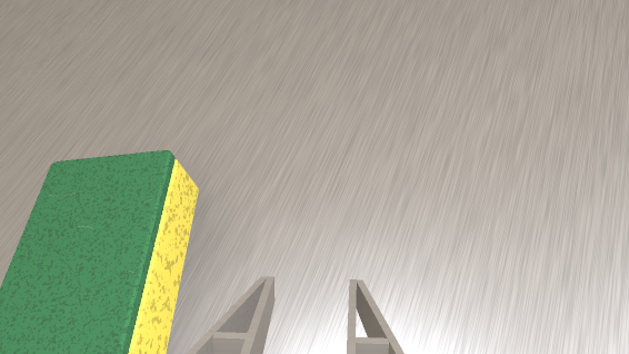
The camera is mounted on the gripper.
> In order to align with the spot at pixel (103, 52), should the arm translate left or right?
Left.
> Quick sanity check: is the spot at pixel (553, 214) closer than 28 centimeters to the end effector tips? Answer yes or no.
Yes.
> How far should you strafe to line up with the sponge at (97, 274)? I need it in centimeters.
Left: 8.8 centimeters.
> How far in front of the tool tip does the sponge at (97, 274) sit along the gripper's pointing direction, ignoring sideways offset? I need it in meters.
Approximately 0.055 meters.
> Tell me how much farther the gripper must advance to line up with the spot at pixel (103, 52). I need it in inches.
Approximately 8.5 inches.
